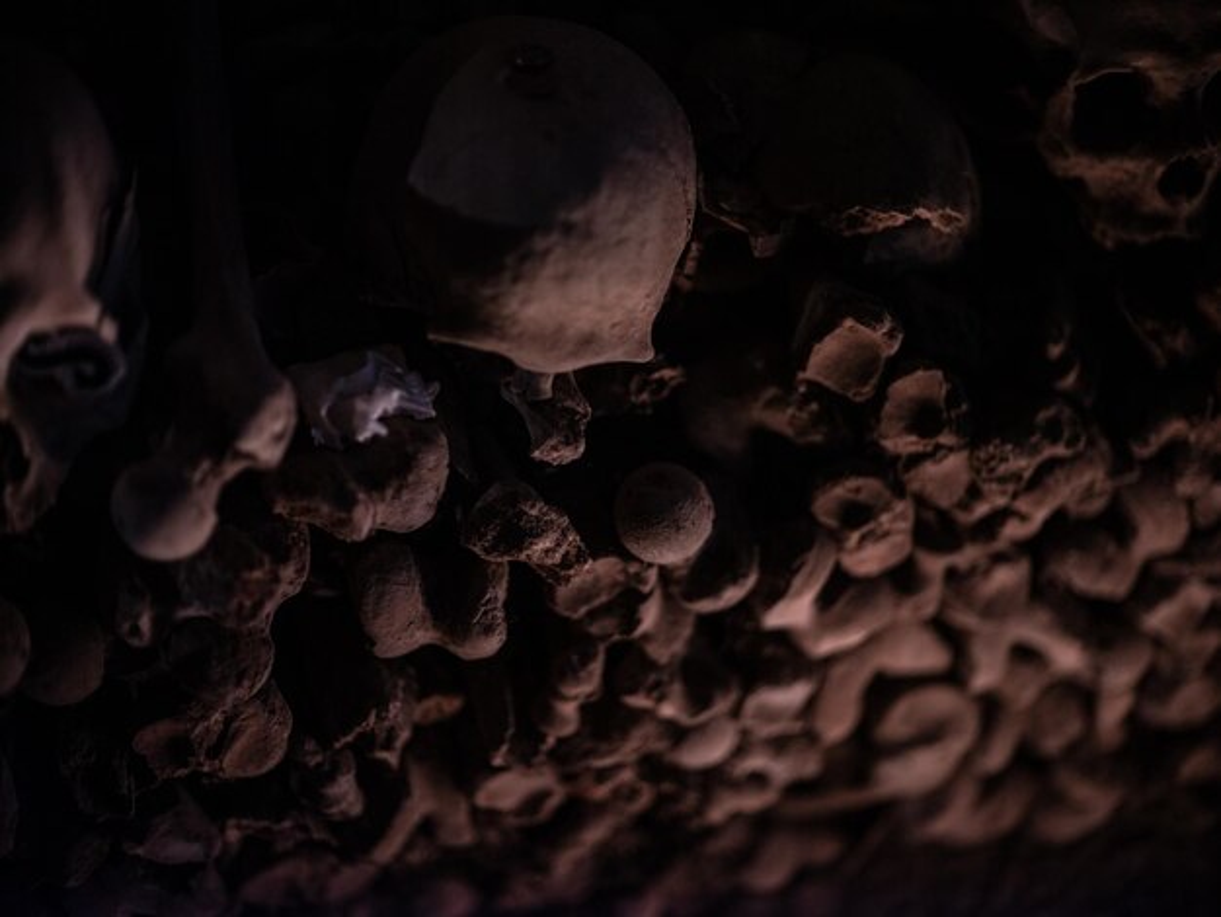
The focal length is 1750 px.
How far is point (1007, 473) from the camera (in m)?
0.90
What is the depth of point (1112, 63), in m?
0.86
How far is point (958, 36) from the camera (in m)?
0.91
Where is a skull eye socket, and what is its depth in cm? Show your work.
Location: (67, 363)
Edge pixels: (10, 367), (123, 361)
Span in pixels = sqrt((123 - 10)^2 + (367 - 361)^2) = 113 px
Real span ≈ 4.7 cm
Distance from the camera = focal length * real span / span in pixels = 1750 * 4.7 / 113 = 72.8 cm
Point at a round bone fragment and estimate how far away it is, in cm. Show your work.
Location: (529, 194)
Edge pixels: (451, 34), (607, 361)
Span in pixels = sqrt((607 - 451)^2 + (361 - 34)^2) = 362 px
Real span ≈ 15.5 cm
Distance from the camera = focal length * real span / span in pixels = 1750 * 15.5 / 362 = 74.9 cm
